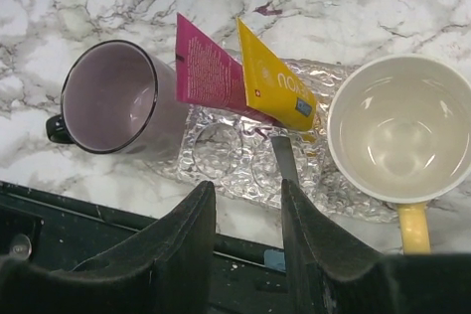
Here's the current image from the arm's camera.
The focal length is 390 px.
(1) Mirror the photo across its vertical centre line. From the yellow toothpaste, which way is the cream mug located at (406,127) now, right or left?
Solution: Left.
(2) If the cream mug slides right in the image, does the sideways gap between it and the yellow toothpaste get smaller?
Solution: No.
